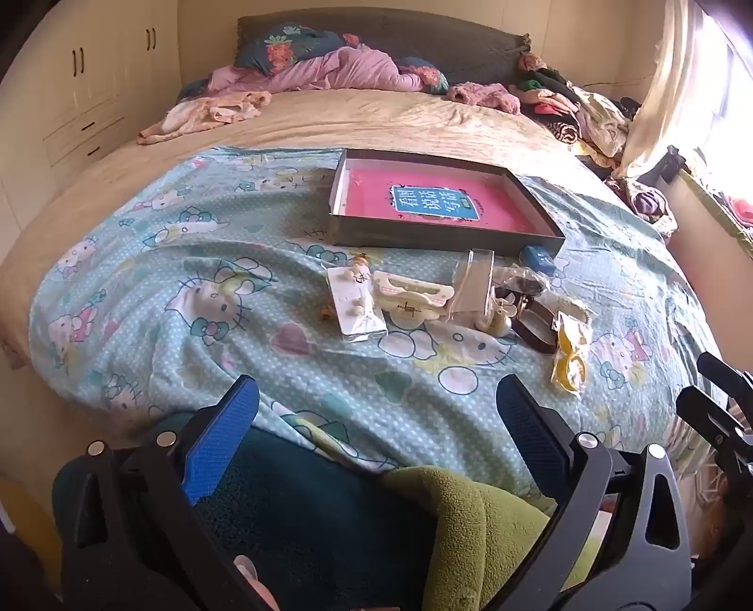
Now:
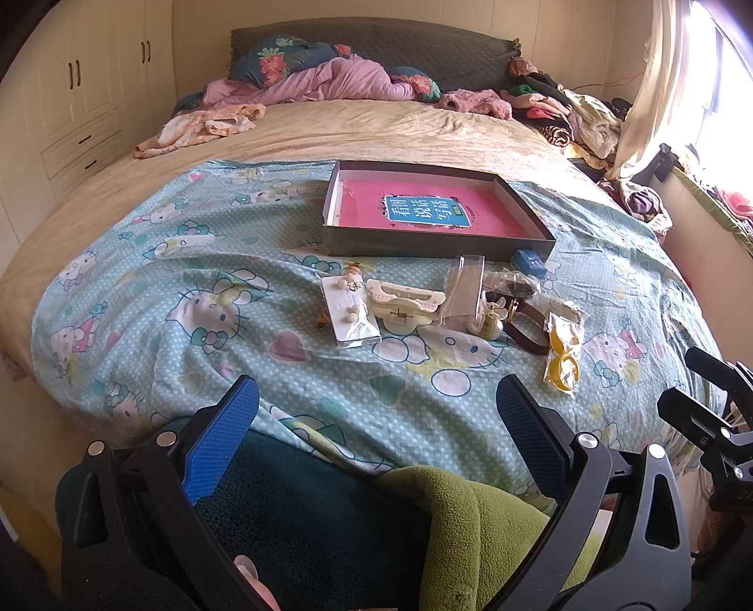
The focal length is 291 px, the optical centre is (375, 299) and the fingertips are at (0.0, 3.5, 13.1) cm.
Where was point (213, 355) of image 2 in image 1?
[214, 346]
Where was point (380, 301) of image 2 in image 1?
[388, 294]
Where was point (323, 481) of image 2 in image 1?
[326, 481]
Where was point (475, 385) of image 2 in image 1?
[482, 383]
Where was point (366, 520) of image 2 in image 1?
[370, 522]
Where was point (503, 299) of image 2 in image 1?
[512, 296]
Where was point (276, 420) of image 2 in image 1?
[278, 416]
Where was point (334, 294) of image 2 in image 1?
[340, 286]
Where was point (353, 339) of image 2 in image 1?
[359, 332]
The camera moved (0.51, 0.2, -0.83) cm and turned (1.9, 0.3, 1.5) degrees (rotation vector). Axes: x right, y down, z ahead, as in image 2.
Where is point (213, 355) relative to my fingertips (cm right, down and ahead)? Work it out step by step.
Match in image 1: (214, 346)
Lens distortion: too large to triangulate
Depth ~ 23.0 cm
Right of the camera ~ -14.6 cm
Down from the camera ~ 5.0 cm
From the fingertips = (right, down, depth) - fingertips = (-14.6, 5.0, 23.0) - (0.0, 3.5, 13.1) = (-14.6, 1.5, 9.9) cm
Between the fingers? no
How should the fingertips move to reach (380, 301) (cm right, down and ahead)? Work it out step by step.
Match in image 1: (388, 294)
Lens distortion: small
Without the rotation = (388, 294) rotated by (-1.9, -0.3, -1.5) degrees = (386, 303)
Disparity in x = 386 - 380 = 6 px, too small to triangulate
Depth ~ 26.0 cm
Right of the camera = (x - centre x) * depth / focal length = (380 - 375) * 26.0 / 291 = 0.4 cm
Down from the camera = (y - centre y) * depth / focal length = (301 - 299) * 26.0 / 291 = 0.2 cm
From the fingertips = (right, down, depth) - fingertips = (0.4, 0.2, 26.0) - (0.0, 3.5, 13.1) = (0.4, -3.3, 12.9) cm
Between the fingers? no
